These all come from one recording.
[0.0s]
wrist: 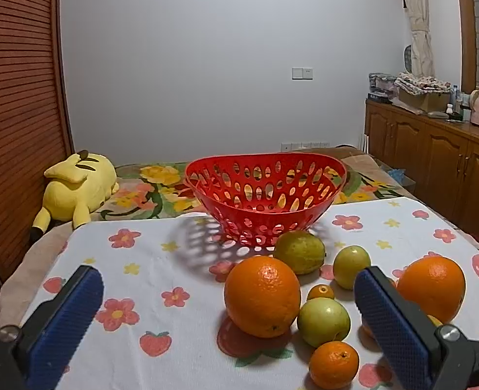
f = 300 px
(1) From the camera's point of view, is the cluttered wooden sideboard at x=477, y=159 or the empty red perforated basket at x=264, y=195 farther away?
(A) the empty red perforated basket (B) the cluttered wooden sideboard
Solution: B
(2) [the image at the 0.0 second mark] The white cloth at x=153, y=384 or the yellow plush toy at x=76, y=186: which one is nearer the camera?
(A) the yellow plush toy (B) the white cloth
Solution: B
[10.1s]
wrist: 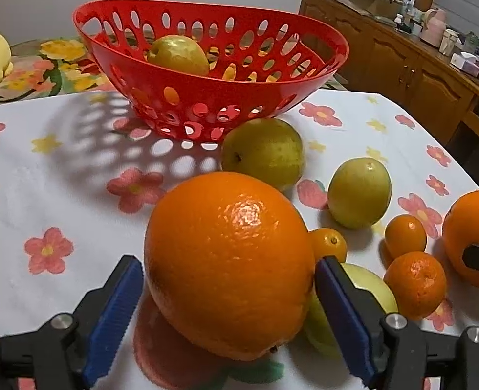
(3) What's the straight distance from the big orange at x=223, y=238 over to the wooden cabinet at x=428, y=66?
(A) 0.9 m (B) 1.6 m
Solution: B
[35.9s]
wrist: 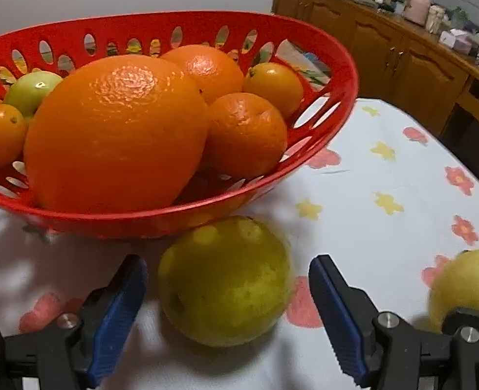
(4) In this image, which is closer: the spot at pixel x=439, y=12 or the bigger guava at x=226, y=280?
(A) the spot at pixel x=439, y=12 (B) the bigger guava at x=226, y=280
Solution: B
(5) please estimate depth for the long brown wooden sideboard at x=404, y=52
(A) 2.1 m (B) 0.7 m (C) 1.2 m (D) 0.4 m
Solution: C
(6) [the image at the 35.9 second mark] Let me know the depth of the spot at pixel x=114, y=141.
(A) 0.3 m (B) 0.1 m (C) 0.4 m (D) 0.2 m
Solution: B
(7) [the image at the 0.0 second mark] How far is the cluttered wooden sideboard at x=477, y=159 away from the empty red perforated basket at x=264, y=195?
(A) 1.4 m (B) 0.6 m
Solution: A
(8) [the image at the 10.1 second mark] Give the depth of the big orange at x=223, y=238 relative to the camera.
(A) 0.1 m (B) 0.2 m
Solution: A
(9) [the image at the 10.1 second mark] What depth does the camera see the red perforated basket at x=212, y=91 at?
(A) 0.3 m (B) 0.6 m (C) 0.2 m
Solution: C
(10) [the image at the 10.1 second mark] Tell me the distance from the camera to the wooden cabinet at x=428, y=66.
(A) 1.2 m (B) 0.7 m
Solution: A
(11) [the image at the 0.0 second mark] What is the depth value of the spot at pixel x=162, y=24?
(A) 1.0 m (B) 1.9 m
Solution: B
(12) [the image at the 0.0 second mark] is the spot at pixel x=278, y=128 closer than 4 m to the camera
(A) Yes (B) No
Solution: A
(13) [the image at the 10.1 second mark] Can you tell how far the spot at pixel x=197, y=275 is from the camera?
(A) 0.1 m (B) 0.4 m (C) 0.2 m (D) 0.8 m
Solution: A
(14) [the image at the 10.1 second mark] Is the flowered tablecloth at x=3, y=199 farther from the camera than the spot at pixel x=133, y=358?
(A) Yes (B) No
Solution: A
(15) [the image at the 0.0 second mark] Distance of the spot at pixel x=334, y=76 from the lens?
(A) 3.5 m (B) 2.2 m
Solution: B
